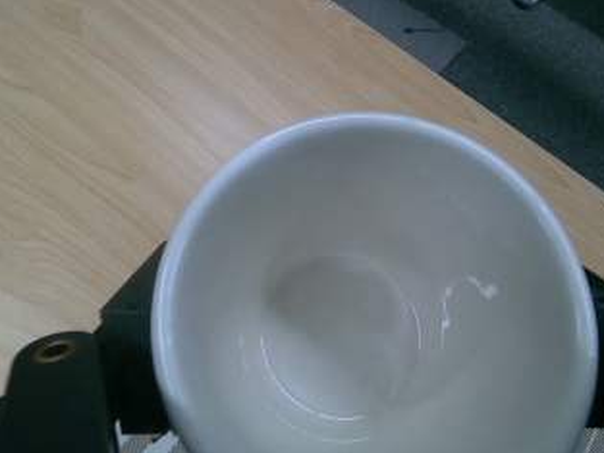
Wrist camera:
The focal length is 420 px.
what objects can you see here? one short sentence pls A white cup or bowl, black gripper parts on either side of it, and a wood-grain surface.
Depth check: is the surface at x=408, y=270 in front of the surface at x=552, y=126 from the camera's point of view? Return a boolean. true
I need to know which of the surface at x=577, y=338 and the surface at x=236, y=62 is farther from the camera. the surface at x=236, y=62
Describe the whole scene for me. The camera looks down into an empty, glossy white cup or bowl that fills much of the frame. Black gripper parts show on both sides of it. Behind it is a light wood-grain surface, with a dark grey area at the top right.
Find the distance between the cup located at x=373, y=292 and the camera. Measure in inches. 3.9 inches
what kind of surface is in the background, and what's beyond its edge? A light wood-grain surface, with a dark grey carpet-like area past its edge.
